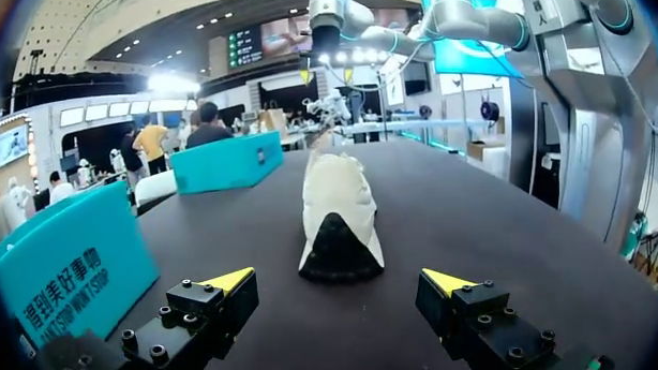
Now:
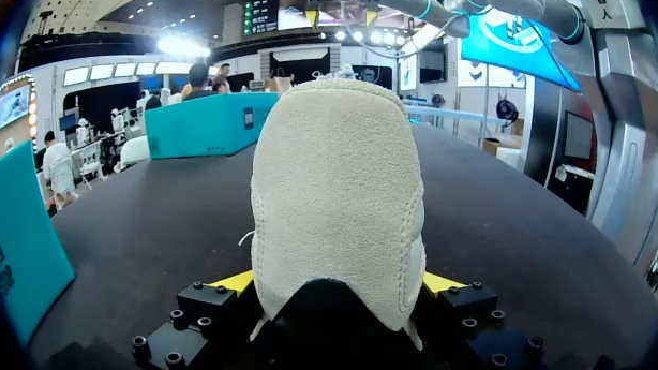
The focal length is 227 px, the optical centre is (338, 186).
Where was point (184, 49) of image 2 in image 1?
[174, 86]
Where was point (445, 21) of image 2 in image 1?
[413, 50]
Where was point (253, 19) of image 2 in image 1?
[238, 51]
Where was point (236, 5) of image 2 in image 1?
[220, 38]
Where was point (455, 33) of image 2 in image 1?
[424, 59]
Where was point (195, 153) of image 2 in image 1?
[220, 187]
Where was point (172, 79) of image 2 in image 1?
[165, 117]
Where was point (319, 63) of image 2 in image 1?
[307, 89]
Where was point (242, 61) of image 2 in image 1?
[232, 94]
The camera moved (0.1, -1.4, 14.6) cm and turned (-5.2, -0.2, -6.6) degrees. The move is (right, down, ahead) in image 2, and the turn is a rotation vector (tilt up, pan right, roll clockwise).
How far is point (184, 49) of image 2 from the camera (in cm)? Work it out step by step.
In image 1: (174, 86)
Lens distortion: too large to triangulate
Depth by eye ≈ 463.6 cm
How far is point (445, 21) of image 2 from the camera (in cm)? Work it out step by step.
In image 1: (413, 50)
Lens distortion: too large to triangulate
Depth by eye ≈ 52.8 cm
